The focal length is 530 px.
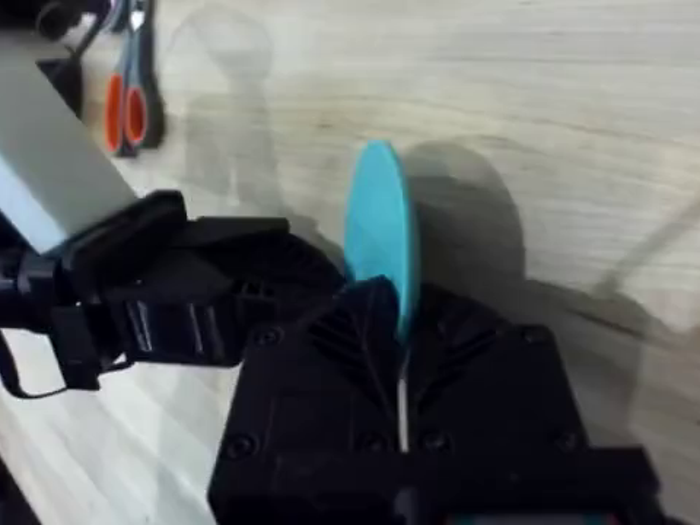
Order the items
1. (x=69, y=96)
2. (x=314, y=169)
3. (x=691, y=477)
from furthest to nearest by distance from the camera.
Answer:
(x=69, y=96)
(x=314, y=169)
(x=691, y=477)

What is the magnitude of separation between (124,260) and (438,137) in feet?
0.488

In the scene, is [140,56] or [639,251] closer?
[639,251]

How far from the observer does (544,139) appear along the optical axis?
0.203 metres

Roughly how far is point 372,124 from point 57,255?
6.00 inches

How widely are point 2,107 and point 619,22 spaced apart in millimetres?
251

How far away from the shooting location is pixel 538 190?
20.6 cm

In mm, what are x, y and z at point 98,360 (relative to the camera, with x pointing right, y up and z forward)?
(-109, -43, 243)

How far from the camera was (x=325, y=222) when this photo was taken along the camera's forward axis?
296 mm

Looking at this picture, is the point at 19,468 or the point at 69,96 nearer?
the point at 69,96

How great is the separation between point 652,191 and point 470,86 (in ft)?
0.291

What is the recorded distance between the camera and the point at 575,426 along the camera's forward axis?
0.399 ft

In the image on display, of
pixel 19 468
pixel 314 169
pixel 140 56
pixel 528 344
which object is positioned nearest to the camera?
pixel 528 344

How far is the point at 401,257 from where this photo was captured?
0.585 ft

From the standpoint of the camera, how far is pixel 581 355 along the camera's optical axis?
19.8 centimetres

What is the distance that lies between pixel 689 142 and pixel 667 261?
0.041 meters

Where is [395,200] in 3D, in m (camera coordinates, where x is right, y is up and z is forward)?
(0.016, 0.022, 0.187)

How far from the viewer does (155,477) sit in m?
0.457

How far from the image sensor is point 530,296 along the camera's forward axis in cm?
21.1

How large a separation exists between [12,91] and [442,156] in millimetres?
192

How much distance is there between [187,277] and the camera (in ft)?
0.780

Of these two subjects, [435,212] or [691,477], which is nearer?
[691,477]

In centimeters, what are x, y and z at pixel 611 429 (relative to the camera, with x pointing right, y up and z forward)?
(9.7, -6.2, 19.1)
